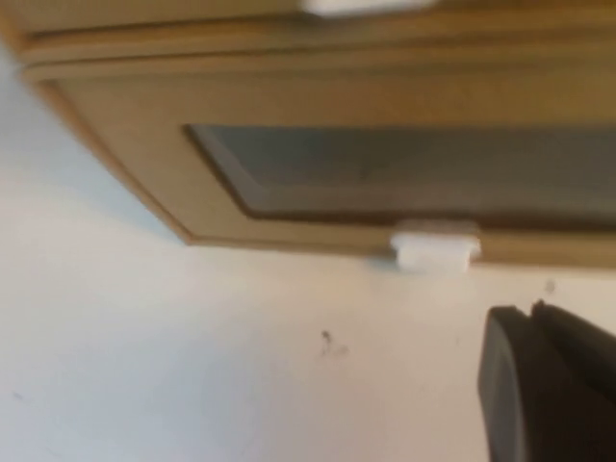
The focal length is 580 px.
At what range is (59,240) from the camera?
0.399 m

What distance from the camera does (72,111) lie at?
0.792 ft

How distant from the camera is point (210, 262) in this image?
34.8 centimetres

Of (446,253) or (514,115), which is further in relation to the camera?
(446,253)

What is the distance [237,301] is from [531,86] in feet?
0.659

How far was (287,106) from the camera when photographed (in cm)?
21.3

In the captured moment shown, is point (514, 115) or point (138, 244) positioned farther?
point (138, 244)

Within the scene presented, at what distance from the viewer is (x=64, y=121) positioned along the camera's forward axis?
0.246 m

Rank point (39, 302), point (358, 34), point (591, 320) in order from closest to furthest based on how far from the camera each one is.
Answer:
point (358, 34), point (591, 320), point (39, 302)

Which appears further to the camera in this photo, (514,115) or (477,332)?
(477,332)

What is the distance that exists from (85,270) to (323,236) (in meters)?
0.169

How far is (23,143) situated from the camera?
47.8 cm

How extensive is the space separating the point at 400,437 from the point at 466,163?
0.124 metres

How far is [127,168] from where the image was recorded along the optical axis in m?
0.280

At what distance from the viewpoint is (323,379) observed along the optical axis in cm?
28.4

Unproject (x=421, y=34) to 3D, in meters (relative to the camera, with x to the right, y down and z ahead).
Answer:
(0.035, -0.059, 0.170)

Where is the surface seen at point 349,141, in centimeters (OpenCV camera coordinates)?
(1.9, -3.7, 22.4)

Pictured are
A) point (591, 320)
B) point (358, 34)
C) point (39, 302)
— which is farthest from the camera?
point (39, 302)

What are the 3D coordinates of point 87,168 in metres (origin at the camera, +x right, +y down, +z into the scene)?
(-0.158, -0.051, 0.434)

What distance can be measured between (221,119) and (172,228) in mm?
123

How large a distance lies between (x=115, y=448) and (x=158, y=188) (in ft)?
0.452

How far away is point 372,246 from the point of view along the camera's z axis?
299 millimetres

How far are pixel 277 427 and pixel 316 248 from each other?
9.6 cm
